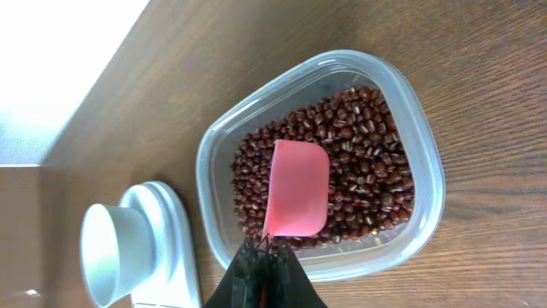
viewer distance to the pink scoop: 0.110 m
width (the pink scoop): 0.024 m
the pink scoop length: 0.038 m
